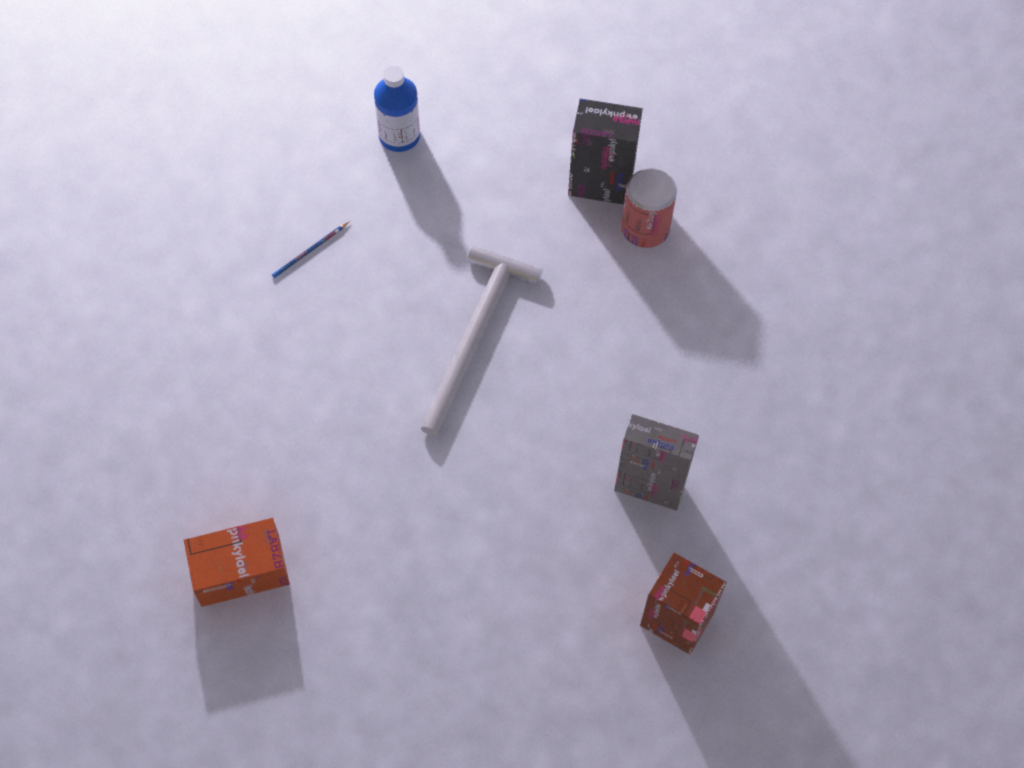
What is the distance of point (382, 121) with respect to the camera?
2313 millimetres

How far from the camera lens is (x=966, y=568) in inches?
81.40

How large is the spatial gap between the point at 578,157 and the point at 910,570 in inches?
29.87

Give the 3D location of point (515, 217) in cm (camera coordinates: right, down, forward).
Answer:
(0.5, -25.4, 231.8)

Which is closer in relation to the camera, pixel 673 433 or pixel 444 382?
pixel 673 433

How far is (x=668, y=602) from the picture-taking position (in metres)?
1.907

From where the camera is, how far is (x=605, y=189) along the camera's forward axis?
2.302 m

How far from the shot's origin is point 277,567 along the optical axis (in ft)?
6.530

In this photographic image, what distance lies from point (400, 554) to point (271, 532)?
0.180 metres

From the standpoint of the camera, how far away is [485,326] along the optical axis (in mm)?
2214

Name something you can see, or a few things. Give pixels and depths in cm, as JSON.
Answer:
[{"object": "can", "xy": [648, 208], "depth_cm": 219.9}, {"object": "box", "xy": [603, 150], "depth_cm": 221.6}]

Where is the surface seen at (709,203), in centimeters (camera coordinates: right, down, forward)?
(30.4, -27.8, 233.3)

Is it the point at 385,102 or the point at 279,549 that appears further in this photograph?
the point at 385,102

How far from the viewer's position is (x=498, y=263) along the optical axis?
225.2 centimetres

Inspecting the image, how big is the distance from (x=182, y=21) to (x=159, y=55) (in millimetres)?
77

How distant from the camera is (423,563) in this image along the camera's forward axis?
206.3 cm

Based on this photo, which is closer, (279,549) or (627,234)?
(279,549)

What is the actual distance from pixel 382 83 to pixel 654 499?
74.6cm
